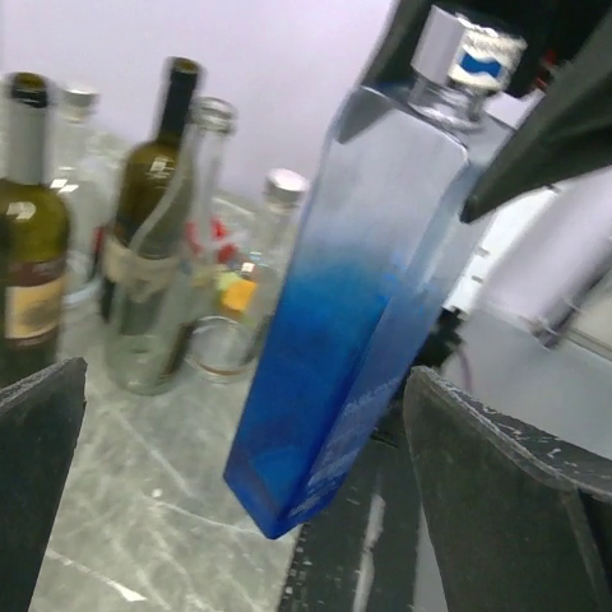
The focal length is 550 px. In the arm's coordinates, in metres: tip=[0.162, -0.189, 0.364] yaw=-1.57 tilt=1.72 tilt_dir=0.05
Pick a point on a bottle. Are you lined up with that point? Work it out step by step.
Bottle: pixel (365, 319)
Spot straight below the gripper: below the image
Offset right in the image ≈ 0.061 m
Offset up in the image ≈ 0.077 m
Image right, in the arm's axes = (cos(yaw), sin(yaw)) = (cos(-1.57), sin(-1.57)) = (0.001, -1.000)
Image up, in the arm's axes = (-sin(yaw), cos(yaw)) = (1.000, 0.001)
Move = offset right × image right + offset up × image up = 0.061 × (0.001, -1.000) + 0.077 × (1.000, 0.001) = (0.077, -0.061) m
Goal = tip + move = (0.162, -0.189) + (0.077, -0.061) = (0.239, -0.250) m
Length of the move = √(0.077² + (-0.061)²) = 0.098 m
Lined up (within 0.02 m)? 0.098 ≥ 0.02, so no
